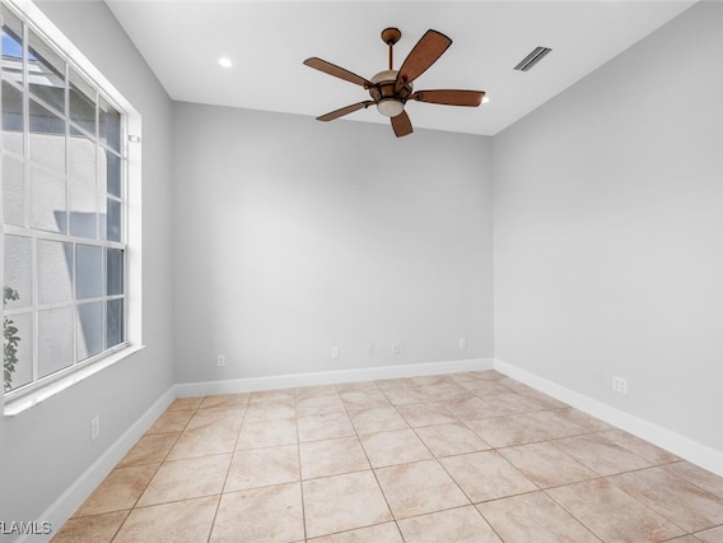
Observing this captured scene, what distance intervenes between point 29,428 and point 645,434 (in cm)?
390

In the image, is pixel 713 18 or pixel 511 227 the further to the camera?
pixel 511 227

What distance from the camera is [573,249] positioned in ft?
10.4

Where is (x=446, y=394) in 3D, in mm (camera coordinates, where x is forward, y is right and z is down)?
(3503, 922, 1329)

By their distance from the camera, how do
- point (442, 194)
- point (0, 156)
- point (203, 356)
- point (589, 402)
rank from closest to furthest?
point (0, 156), point (589, 402), point (203, 356), point (442, 194)

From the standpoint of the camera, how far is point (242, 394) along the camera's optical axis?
3.57 metres

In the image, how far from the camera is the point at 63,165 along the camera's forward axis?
193cm

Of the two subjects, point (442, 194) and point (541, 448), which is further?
point (442, 194)

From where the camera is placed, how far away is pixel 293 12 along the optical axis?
7.37ft

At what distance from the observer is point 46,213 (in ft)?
5.90

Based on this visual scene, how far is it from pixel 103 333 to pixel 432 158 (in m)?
3.76

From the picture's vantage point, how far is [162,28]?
2.44 m

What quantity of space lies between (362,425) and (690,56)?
3691 millimetres

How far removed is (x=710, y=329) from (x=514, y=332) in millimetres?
1955

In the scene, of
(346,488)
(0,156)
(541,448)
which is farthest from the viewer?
(541,448)

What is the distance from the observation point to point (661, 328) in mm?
2410

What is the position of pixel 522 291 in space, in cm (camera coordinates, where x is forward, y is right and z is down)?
(386, 194, 24)

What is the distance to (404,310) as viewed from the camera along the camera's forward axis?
4072 millimetres

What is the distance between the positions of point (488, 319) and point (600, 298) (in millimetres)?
1583

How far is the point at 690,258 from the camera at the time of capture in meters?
2.23

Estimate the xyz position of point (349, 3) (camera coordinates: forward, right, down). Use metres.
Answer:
(2.15, -0.07, -1.76)

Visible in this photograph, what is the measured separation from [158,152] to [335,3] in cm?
208
